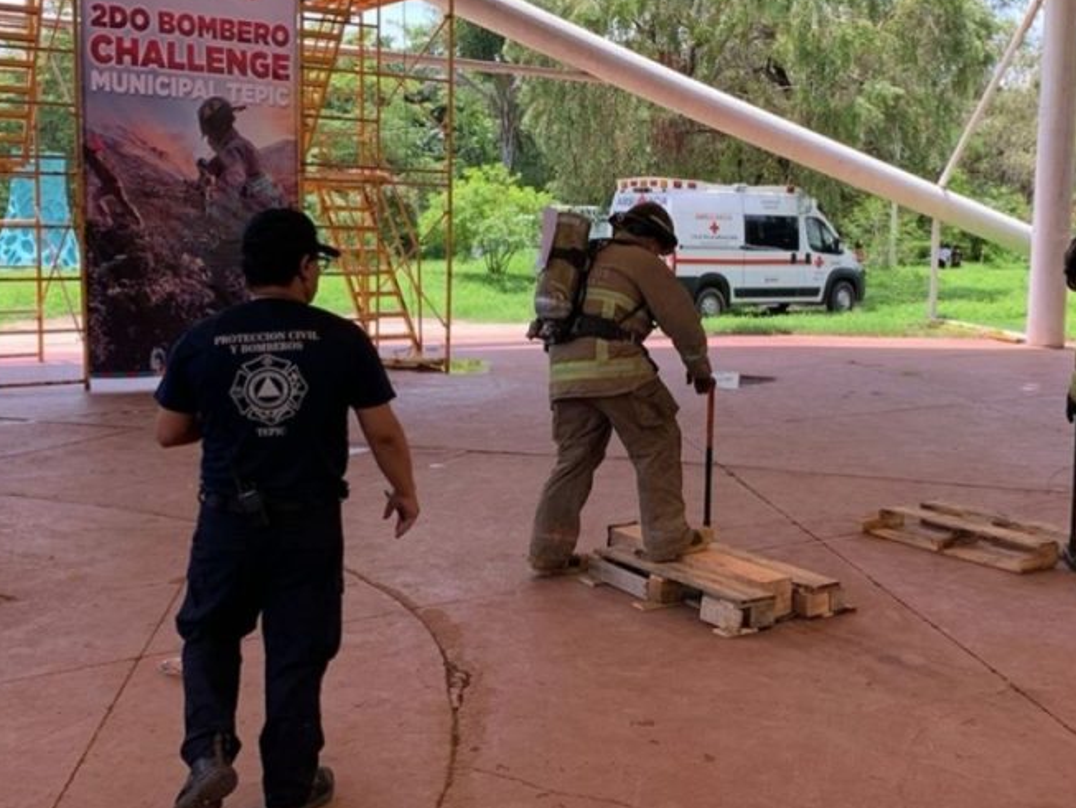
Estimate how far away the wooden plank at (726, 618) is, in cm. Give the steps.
Edges: (698, 614), (761, 625)
Physical size ≈ 27.1 cm
Size in the image = √((761 − 698)² + (625 − 614)²) = 64 px
Focal length ≈ 1200 px
Depth = focal length × physical size / size in the image = 1200 × 27.1 / 64 = 508.1 cm
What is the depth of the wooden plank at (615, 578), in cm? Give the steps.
Edges: (588, 566), (648, 590)
Physical size ≈ 30.4 cm
Size in the image = √((648 − 588)² + (590 − 566)²) = 65 px
Depth = focal length × physical size / size in the image = 1200 × 30.4 / 65 = 561.2 cm
